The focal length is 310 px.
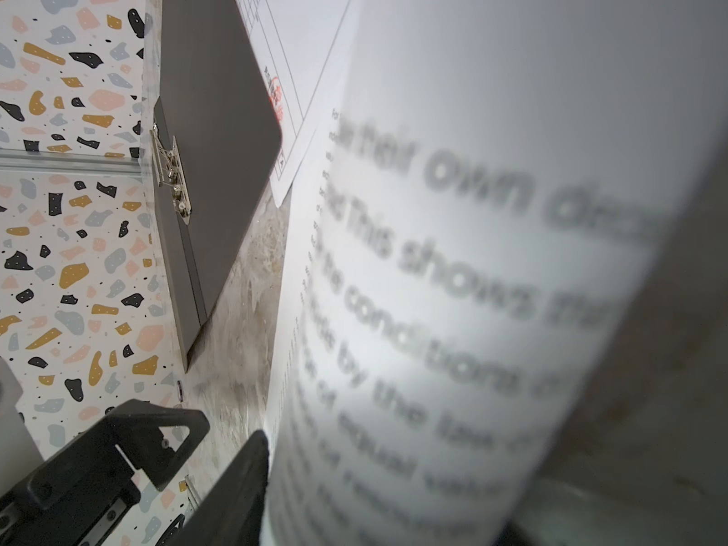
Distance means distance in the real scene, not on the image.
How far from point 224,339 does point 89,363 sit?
0.607 meters

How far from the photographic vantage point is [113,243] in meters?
0.703

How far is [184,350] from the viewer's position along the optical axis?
418 millimetres

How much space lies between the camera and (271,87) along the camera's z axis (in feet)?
0.482

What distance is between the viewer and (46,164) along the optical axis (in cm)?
64.4

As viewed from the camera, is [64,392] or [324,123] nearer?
[324,123]

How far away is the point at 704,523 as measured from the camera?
0.171 feet

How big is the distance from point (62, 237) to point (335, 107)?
0.864 meters

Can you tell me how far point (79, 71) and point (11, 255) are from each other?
392mm

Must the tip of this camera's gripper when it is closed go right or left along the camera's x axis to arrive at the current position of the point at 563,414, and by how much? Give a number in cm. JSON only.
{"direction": "right", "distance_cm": 4.8}

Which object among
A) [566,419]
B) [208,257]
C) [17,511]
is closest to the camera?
[566,419]

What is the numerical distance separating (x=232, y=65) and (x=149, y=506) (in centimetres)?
83.8

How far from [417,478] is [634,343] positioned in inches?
2.06

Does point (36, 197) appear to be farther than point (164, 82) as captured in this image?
Yes

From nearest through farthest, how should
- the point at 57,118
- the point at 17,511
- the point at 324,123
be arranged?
1. the point at 324,123
2. the point at 17,511
3. the point at 57,118

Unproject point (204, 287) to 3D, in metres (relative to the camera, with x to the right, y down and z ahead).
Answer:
(-0.167, 0.015, 0.308)

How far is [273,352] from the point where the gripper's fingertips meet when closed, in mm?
103

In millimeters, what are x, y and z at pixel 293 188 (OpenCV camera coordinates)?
(-34, -37, 142)

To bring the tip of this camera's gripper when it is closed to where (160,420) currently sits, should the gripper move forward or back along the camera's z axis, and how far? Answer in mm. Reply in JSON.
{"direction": "forward", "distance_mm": 109}

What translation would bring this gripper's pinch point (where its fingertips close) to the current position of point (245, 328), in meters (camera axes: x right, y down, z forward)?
(-0.083, -0.010, 0.130)

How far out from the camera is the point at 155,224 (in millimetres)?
609

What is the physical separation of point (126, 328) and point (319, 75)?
31.75 inches

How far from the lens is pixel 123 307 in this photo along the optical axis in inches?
27.08

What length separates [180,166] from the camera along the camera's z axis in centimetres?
32.8

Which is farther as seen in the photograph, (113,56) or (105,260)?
(105,260)

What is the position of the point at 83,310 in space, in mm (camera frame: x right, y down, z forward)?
(-628, 79, 643)

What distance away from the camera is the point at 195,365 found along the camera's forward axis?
0.410m
